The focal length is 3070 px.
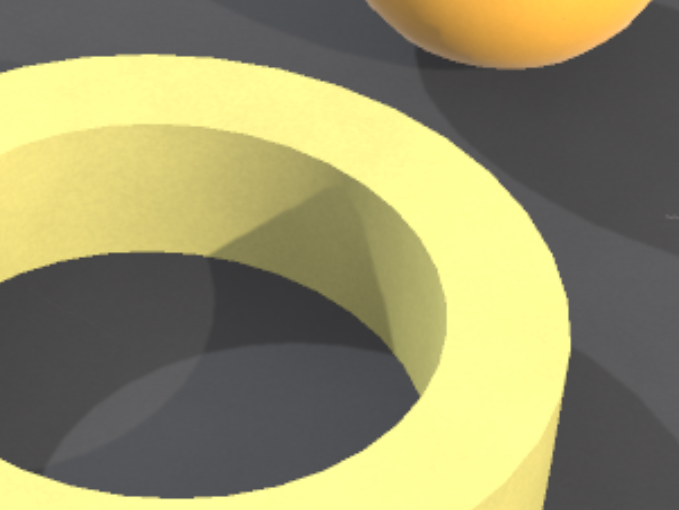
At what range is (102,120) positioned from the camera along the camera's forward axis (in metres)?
0.440

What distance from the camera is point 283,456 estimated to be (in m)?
0.424

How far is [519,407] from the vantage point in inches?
15.77

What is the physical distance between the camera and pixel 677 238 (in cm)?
46.7
